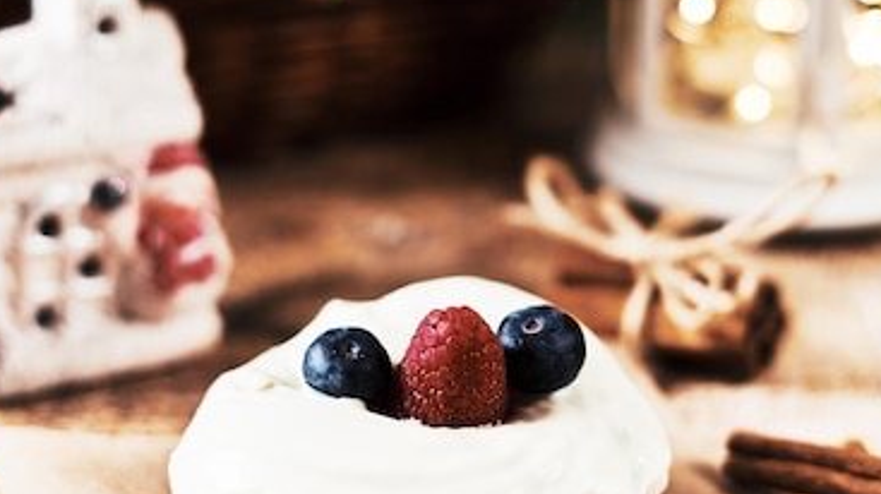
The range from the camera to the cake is 0.477 m.
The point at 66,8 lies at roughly 0.570 m from the camera.
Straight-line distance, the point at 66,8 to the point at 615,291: 0.141 m.
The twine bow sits 0.611 m from the camera.
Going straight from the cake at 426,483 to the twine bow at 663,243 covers 0.147 m.
